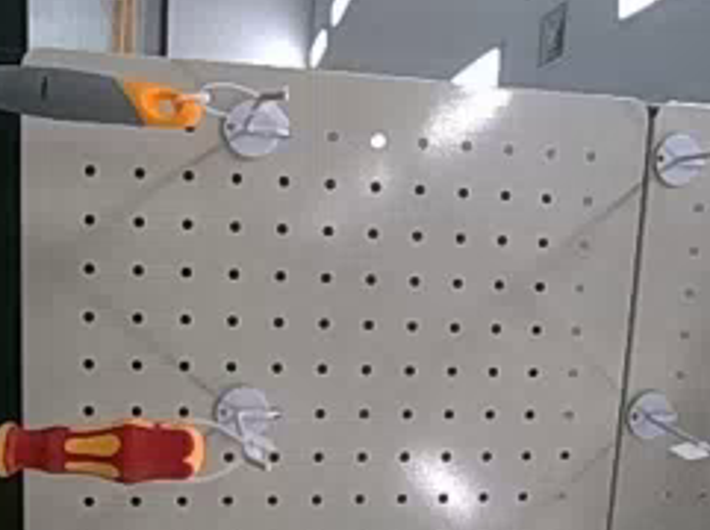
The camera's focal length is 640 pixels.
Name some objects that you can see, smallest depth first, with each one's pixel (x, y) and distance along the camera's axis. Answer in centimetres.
1. metal pegboard hook: [257, 125], 38.4 cm
2. metal pegboard hook: [243, 413], 40.2 cm

